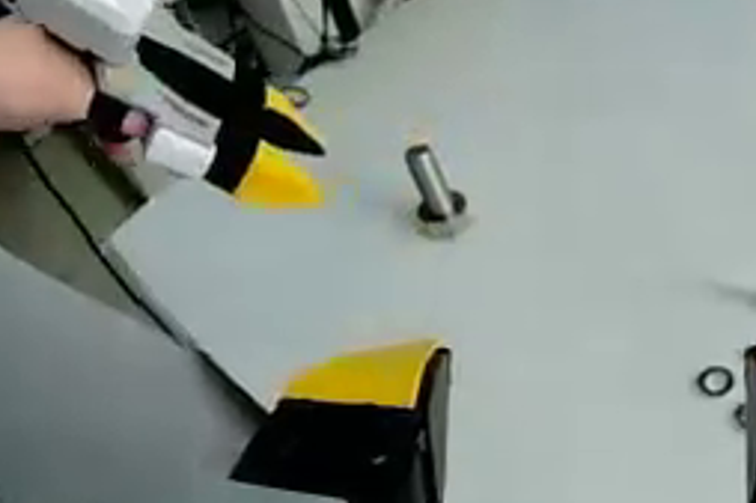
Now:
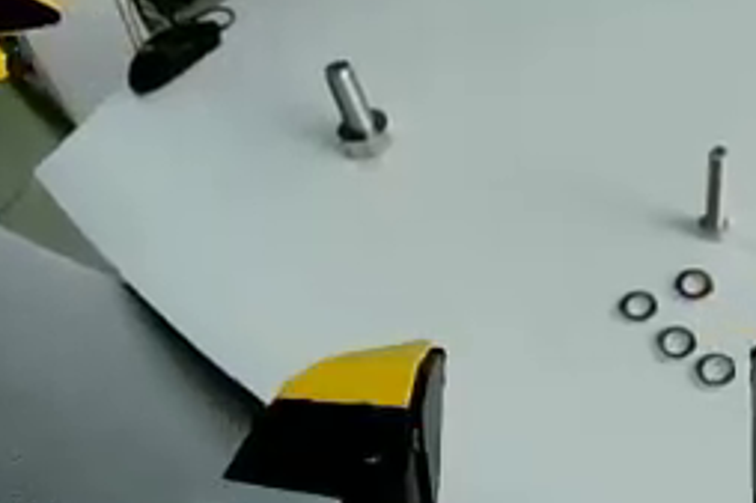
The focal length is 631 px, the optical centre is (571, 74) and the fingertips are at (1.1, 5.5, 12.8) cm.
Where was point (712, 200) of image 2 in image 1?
out of view
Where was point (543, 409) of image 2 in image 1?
[615, 481]
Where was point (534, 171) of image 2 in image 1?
[610, 251]
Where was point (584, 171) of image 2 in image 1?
[659, 250]
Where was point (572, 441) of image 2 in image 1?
out of view
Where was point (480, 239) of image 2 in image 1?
[558, 318]
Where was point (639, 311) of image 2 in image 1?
[716, 386]
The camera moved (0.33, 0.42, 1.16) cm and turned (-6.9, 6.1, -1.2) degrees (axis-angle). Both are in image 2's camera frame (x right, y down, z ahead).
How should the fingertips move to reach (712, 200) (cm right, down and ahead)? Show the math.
Same point in image 1: out of view, so can't triangulate
Estimated depth: about 30.6 cm
Right of the camera: about 7.1 cm
Down from the camera: about 6.3 cm
From the fingertips = (right, down, depth) - fingertips = (7.1, 6.3, 30.6) - (1.1, 5.5, 12.8) = (6.0, 0.8, 17.8) cm
Would the fingertips close on that exact spot? no
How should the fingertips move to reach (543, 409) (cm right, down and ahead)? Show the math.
Same point in image 1: (615, 481)
Lens distortion: too large to triangulate
Estimated depth: about 25.3 cm
Right of the camera: about -1.3 cm
Down from the camera: about 15.0 cm
From the fingertips = (right, down, depth) - fingertips = (-1.3, 15.0, 25.3) - (1.1, 5.5, 12.8) = (-2.4, 9.5, 12.5) cm
Would the fingertips close on that exact spot? no
